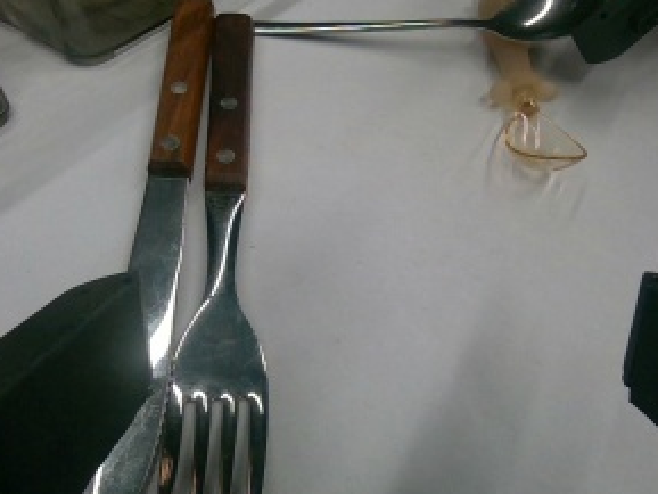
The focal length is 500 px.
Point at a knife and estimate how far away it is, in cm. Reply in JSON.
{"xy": [121, 479], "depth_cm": 10.9}
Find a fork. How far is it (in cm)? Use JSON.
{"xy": [219, 385], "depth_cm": 12.3}
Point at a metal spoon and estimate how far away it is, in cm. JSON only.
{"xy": [552, 10], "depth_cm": 20.0}
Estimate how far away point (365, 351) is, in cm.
13.6
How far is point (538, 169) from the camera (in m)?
0.189
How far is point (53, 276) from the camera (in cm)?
13.7
